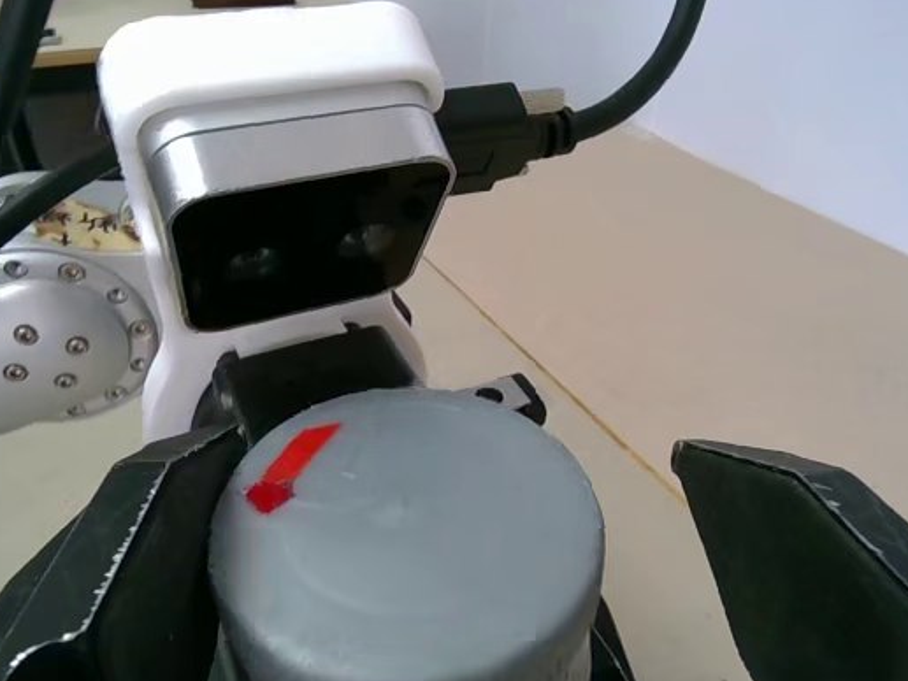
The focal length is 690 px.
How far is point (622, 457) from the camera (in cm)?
38.5
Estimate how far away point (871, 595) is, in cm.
6.4
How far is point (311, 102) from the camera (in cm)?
9.4
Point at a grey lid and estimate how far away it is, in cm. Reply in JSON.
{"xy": [425, 576], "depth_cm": 7.4}
